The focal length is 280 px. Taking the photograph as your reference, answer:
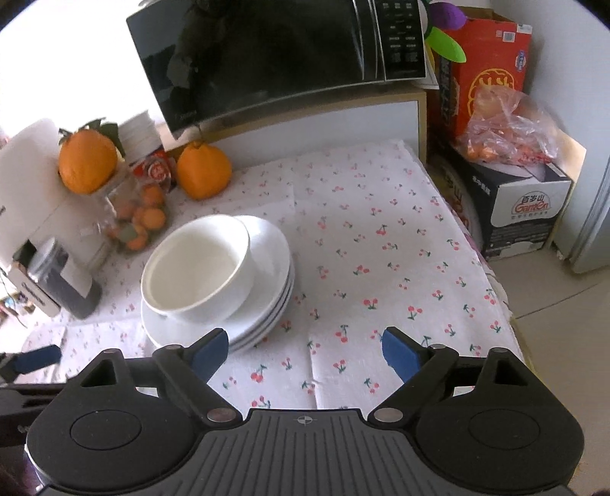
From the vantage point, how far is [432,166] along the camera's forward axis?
736 mm

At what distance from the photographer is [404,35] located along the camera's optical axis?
32.0 centimetres

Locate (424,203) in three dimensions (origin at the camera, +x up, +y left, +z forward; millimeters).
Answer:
(79, -157, 347)

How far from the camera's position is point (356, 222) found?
0.355 m

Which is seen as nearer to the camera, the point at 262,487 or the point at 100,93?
the point at 262,487

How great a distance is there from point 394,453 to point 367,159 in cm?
47.0

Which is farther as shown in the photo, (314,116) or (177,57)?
(314,116)

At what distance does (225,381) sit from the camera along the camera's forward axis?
0.248m

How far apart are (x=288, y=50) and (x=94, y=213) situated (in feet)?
1.300

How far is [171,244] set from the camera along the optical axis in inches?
10.98

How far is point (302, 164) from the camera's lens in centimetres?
48.0

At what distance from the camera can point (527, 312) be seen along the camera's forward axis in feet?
1.684

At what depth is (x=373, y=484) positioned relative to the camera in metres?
0.035

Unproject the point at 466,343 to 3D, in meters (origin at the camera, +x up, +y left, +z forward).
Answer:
(-0.073, -0.146, 0.220)

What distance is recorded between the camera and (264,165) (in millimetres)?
504

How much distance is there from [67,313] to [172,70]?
0.443 meters

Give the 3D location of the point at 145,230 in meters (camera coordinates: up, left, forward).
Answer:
(0.053, 0.259, 0.407)

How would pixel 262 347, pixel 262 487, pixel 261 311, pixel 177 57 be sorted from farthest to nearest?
pixel 177 57
pixel 262 347
pixel 261 311
pixel 262 487

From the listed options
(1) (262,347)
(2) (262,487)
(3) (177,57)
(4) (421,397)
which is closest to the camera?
(2) (262,487)

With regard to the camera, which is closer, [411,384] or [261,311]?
[411,384]

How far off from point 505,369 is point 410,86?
1.856 ft

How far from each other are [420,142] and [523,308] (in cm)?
45.3

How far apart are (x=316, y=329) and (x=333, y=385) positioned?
0.193 feet
